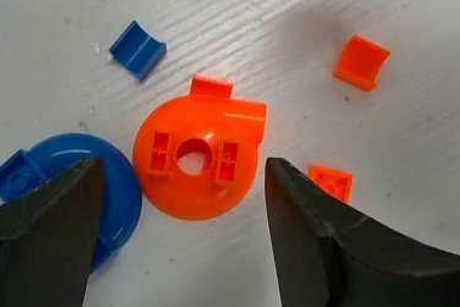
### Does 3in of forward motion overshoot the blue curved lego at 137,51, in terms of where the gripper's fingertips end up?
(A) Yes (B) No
(A) Yes

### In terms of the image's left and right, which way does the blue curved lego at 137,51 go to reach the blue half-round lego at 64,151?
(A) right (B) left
(B) left

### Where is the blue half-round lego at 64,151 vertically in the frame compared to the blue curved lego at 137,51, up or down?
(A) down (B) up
(A) down

